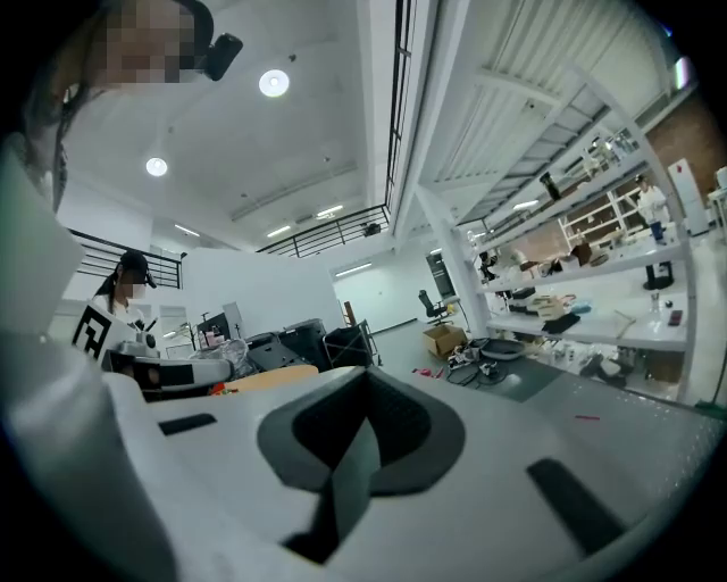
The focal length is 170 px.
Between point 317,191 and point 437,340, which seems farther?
point 317,191

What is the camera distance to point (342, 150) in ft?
18.185

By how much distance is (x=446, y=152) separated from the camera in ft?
7.012

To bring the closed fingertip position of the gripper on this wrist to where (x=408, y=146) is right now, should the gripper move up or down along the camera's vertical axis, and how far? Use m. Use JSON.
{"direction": "up", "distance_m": 1.899}

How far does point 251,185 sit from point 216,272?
459.4 cm

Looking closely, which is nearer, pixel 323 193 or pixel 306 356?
pixel 306 356

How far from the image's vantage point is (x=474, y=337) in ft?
7.063

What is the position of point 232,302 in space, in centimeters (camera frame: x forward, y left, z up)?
(299.7, 269.9, -37.8)

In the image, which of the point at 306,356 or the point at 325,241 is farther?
the point at 325,241

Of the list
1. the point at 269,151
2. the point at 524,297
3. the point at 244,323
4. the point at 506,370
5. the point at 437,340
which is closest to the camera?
the point at 506,370

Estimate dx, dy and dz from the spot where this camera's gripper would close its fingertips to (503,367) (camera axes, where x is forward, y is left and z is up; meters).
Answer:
(1.242, -1.391, -0.779)

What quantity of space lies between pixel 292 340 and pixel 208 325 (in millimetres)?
2570

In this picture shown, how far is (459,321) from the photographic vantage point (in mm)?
5017

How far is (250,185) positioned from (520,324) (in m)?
8.702

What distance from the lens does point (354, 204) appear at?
8810 millimetres

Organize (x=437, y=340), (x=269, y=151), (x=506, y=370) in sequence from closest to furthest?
1. (x=506, y=370)
2. (x=437, y=340)
3. (x=269, y=151)

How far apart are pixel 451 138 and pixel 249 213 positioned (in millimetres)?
8534

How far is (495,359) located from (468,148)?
9.894ft

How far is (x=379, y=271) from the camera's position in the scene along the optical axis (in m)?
6.705

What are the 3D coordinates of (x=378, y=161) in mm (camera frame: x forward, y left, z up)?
(5115, -466, 4140)

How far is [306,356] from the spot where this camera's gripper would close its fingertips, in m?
2.482

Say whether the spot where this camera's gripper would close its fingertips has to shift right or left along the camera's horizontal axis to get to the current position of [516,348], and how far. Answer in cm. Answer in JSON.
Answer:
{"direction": "right", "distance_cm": 165.6}

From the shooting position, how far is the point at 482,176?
2.851 m

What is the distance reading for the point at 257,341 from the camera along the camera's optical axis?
2.348m

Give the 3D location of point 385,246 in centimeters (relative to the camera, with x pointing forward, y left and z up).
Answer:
(539.7, -65.7, 122.2)

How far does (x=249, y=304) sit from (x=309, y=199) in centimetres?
647.7

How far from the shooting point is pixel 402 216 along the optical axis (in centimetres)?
372.7
